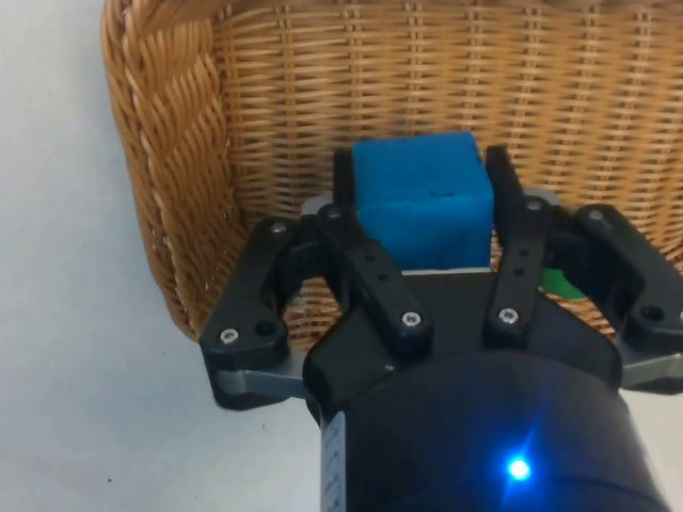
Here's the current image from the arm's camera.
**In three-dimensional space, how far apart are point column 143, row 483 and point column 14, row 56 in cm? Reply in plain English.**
32.6 cm or so.

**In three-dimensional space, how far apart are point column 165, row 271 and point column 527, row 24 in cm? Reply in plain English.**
19.0 cm or so.

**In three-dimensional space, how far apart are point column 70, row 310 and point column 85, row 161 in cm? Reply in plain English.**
10.4 cm or so.

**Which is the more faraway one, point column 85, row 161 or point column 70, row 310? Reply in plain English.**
Point column 70, row 310, by depth.

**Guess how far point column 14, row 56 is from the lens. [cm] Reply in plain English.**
It's about 29.3 cm away.

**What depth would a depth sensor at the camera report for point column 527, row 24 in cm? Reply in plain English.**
Maybe 27.8 cm.

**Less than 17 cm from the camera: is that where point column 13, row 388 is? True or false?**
False.

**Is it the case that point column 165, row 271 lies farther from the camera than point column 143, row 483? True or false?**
False.

